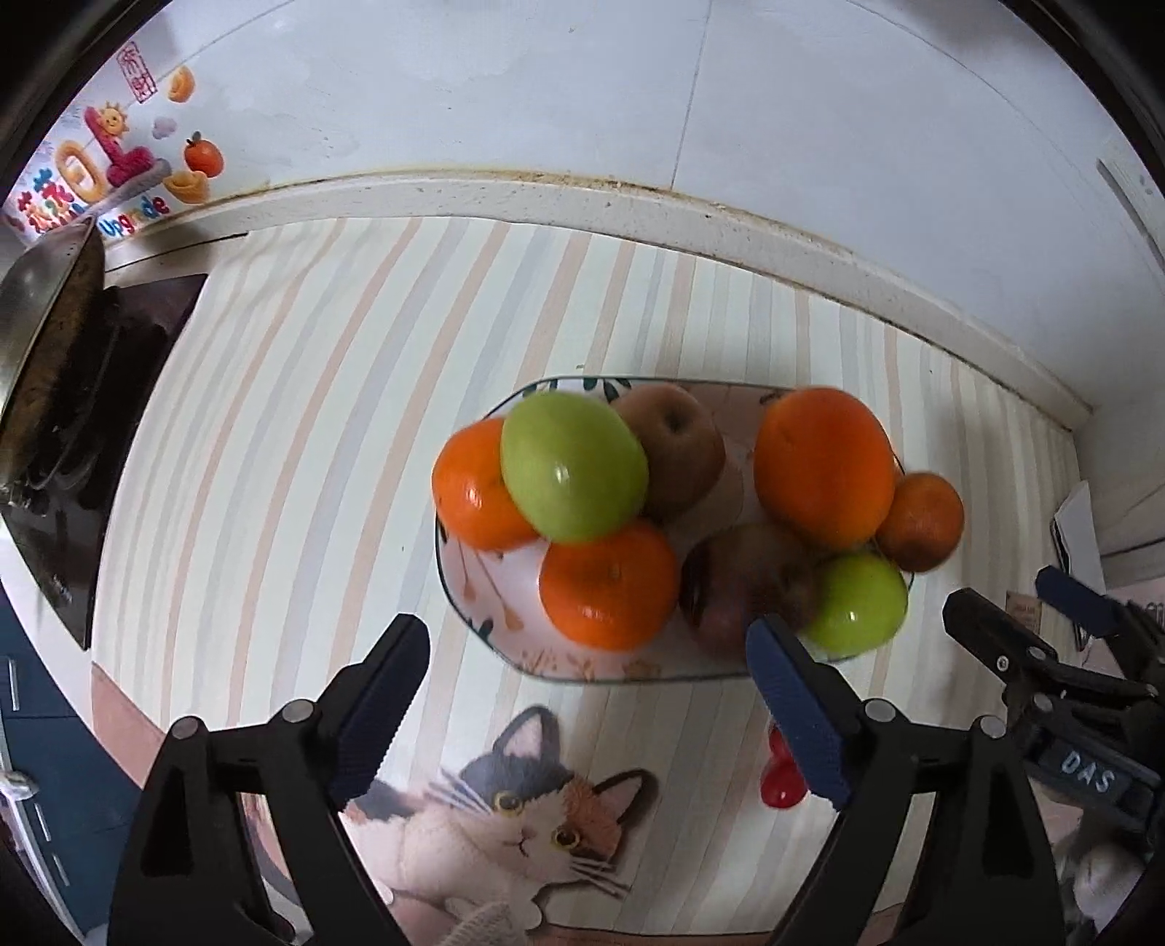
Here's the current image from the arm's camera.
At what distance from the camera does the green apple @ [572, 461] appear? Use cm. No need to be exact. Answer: 15 centimetres or so.
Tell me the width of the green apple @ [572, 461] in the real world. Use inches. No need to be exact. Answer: That'd be about 2 inches.
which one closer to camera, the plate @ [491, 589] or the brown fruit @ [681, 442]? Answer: The brown fruit, I think.
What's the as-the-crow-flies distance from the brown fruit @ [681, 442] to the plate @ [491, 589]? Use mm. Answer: About 118 millimetres apart.
